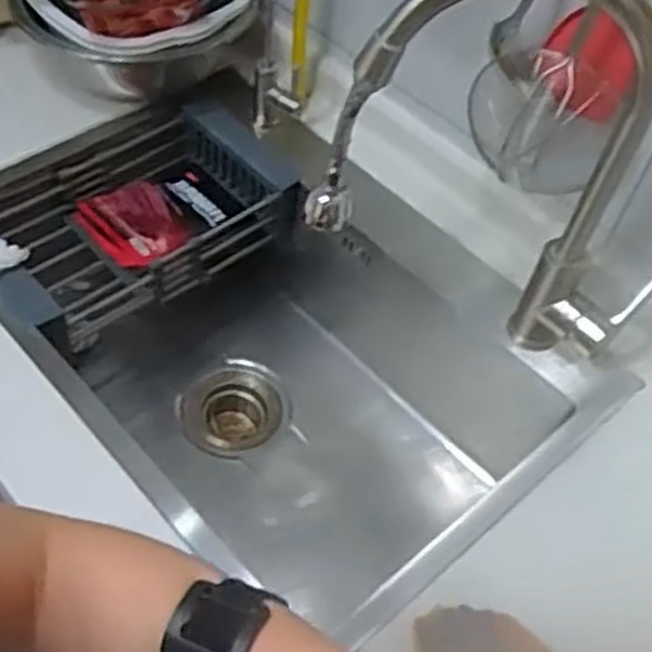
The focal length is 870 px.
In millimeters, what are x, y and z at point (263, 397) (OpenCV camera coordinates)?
(-76, 86, 1038)

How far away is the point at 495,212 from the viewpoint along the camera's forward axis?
99.5 centimetres

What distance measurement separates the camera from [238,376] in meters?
1.043

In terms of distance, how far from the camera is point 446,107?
0.952 meters

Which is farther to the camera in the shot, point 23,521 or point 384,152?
point 384,152

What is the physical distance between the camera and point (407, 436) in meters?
1.032

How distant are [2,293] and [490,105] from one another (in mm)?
513

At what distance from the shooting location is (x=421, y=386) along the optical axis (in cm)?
104.1

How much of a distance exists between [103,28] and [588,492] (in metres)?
0.703

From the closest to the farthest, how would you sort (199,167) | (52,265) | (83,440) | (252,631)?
(252,631) → (83,440) → (52,265) → (199,167)

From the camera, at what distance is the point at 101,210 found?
99.6cm

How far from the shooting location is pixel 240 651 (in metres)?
0.345

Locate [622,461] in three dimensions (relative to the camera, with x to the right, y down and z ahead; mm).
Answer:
(285, 130, 855)

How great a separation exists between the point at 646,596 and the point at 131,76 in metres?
0.792

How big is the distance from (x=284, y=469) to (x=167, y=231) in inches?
12.17

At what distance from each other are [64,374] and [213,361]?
306mm

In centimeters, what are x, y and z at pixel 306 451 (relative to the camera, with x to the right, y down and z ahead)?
(-2.3, 14.6, 100.7)

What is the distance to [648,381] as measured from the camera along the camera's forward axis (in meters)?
0.897

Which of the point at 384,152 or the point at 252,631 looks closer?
the point at 252,631

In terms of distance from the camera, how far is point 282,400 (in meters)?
1.036

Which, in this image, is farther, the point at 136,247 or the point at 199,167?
the point at 199,167

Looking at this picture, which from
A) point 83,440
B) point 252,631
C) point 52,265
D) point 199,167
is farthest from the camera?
point 199,167

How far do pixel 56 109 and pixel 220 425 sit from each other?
0.430m
